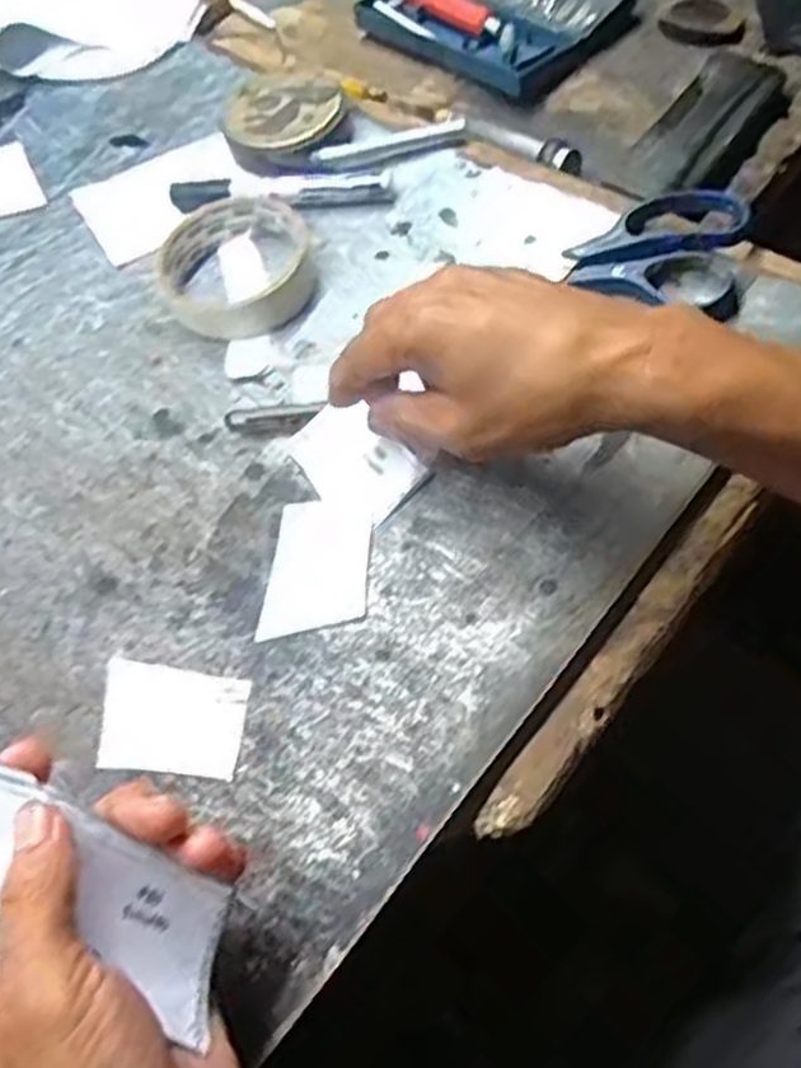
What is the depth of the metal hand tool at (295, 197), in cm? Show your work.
Opposite edges: (169, 197), (395, 191)
Actual span across the line of sight ~ 13.2 cm
Span in the image = sqrt((395 - 169)**2 + (197 - 191)**2) = 226 px
Focal length ~ 910 px
Distance = focal length * actual span / span in the image = 910 * 13.2 / 226 = 53.2 cm
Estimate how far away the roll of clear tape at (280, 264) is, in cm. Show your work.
Opposite edges: (156, 270), (318, 270)
Actual span across the line of sight ~ 8.9 cm
Span in the image = 318 - 156 = 162 px
Distance = focal length * actual span / span in the image = 910 * 8.9 / 162 = 50.0 cm
